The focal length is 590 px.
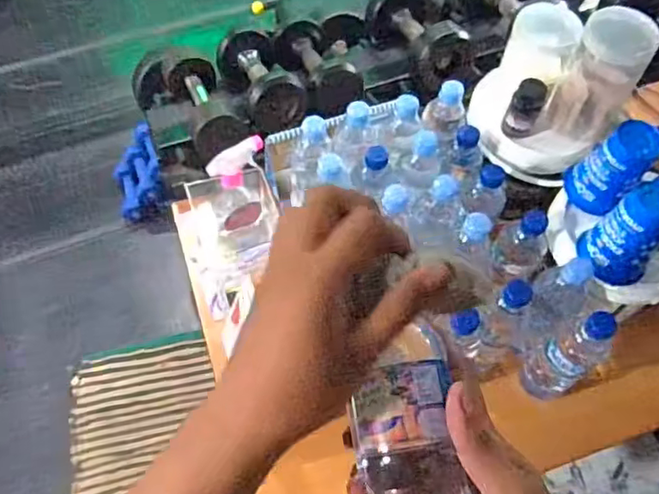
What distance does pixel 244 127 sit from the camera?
39.28 inches

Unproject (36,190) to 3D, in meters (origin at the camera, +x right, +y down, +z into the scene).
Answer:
(-1.107, -0.212, 2.221)

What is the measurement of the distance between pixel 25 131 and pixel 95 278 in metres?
0.675

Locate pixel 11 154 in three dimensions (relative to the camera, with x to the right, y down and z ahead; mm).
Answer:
(-1191, -346, 2202)

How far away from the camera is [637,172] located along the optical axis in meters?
0.724

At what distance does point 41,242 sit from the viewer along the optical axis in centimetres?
217.3

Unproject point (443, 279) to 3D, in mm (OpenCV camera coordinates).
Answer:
(61, 17, 316)

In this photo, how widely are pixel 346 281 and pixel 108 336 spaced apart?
184.3cm

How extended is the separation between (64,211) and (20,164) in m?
0.239

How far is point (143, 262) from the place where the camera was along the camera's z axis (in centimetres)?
202.8

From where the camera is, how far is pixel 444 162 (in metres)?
0.875

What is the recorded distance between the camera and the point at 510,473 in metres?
0.315

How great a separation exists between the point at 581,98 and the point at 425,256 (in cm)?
62.6

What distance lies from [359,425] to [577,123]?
0.679 meters

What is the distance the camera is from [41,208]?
2212 millimetres

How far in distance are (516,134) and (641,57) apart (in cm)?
18.9

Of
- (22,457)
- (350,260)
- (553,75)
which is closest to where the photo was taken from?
(350,260)

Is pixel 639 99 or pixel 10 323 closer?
pixel 639 99

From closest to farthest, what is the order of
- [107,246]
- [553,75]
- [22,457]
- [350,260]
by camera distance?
1. [350,260]
2. [553,75]
3. [22,457]
4. [107,246]

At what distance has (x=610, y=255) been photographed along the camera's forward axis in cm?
72.4

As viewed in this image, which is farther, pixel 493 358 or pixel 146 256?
pixel 146 256

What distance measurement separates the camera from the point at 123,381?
1.728 m

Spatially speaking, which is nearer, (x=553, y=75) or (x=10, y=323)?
(x=553, y=75)
